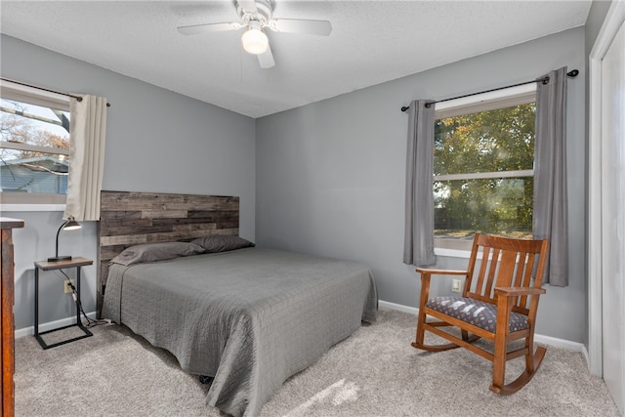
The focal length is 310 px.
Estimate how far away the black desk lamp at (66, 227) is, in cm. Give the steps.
Edges: (72, 216), (56, 261)
Actual size ≈ 39.6 cm
Size in the image = sqrt((72 - 56)^2 + (261 - 216)^2) = 48 px
Depth = focal length * actual size / size in the image = 310 * 39.6 / 48 = 255.8 cm
